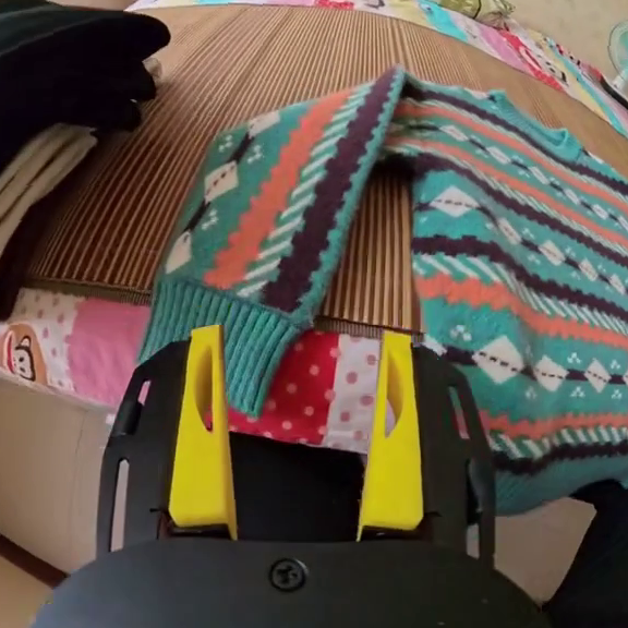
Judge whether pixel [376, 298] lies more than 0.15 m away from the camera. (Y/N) Y
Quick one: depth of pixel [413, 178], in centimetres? approximately 35.3 cm
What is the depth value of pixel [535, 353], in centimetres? approximately 28.6 cm
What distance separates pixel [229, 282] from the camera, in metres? approximately 0.276 m
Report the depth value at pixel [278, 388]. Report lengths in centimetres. approximately 26.4 cm
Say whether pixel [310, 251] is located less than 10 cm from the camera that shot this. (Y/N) N
